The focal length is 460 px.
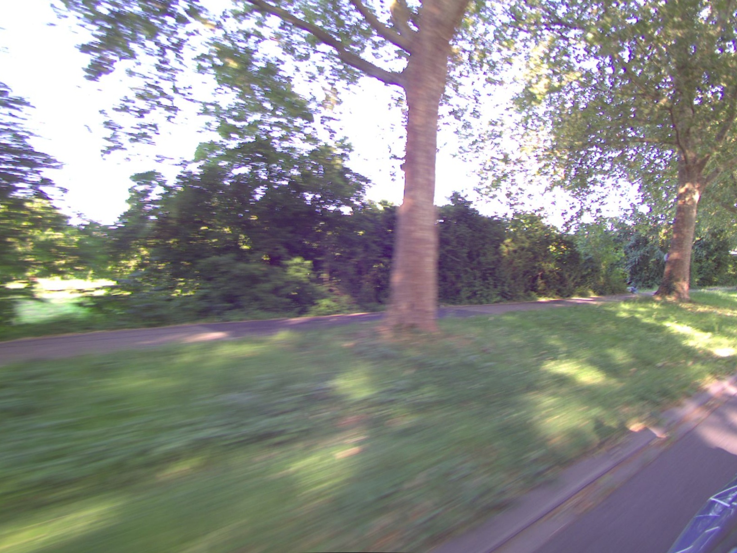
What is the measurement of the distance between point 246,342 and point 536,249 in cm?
1796

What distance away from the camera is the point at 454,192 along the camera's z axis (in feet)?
62.2

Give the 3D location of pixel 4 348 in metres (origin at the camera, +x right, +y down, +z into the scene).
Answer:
(-5.50, 1.05, 6.78)

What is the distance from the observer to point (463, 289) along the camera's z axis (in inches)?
713

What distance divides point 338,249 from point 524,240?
35.1 feet

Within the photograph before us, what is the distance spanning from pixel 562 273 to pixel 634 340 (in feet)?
54.9

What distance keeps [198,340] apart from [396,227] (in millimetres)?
3952

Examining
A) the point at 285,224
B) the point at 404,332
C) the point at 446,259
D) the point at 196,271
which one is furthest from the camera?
the point at 446,259

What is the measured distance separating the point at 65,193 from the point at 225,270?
458cm

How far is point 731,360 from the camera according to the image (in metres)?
7.24

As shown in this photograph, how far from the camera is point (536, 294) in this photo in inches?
824

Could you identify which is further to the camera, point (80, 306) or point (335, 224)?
point (335, 224)

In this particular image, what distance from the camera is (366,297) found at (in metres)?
15.0

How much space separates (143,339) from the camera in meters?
7.83

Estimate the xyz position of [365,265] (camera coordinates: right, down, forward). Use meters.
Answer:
(-0.11, -0.36, 15.65)

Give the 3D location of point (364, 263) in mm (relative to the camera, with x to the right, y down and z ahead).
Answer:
(-143, -457, 16309)

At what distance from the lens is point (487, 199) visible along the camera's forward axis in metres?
20.1

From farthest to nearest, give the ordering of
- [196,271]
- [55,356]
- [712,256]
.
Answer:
[712,256]
[196,271]
[55,356]

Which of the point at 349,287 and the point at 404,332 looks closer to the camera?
the point at 404,332

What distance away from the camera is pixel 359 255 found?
14.9 metres

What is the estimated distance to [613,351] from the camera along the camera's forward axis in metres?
7.20

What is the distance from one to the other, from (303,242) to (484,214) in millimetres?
8582

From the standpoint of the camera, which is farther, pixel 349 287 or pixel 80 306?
pixel 349 287
